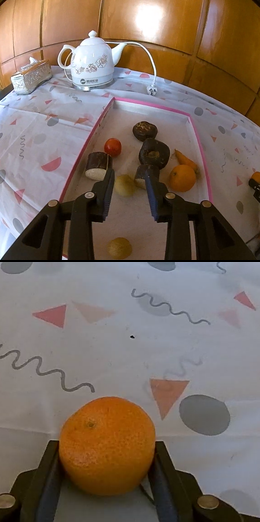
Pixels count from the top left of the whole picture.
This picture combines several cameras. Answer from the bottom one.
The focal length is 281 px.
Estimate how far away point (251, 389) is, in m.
0.166
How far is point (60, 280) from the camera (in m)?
0.221
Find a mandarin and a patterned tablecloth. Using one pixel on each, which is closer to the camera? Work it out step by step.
Mandarin: at (107, 445), depth ~ 9.7 cm
Patterned tablecloth: at (157, 329), depth ~ 19.5 cm
Compare the depths: 9.7 < 19.5
Closer: mandarin
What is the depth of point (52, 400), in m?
0.145
